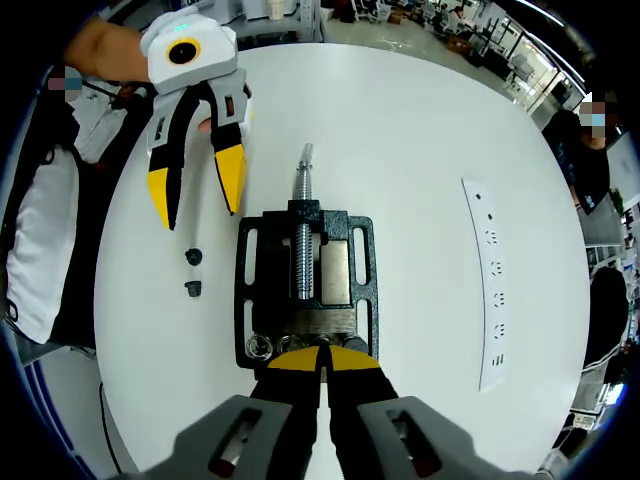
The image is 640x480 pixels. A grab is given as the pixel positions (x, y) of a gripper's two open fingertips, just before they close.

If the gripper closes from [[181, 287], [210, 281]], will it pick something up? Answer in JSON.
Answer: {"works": true}

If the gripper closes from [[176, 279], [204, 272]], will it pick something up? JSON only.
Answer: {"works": false, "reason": "slips"}

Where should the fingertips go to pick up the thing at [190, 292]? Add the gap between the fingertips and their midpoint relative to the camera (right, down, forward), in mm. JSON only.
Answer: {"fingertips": [[192, 274], [198, 305]], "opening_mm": 35, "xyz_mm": [-135, 44, 192]}

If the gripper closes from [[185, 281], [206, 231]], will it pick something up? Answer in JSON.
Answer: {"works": false, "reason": "slips"}

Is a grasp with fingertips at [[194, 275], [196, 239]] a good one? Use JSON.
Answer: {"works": false, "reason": "slips"}

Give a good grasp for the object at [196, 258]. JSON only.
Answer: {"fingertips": [[181, 261], [210, 251]]}

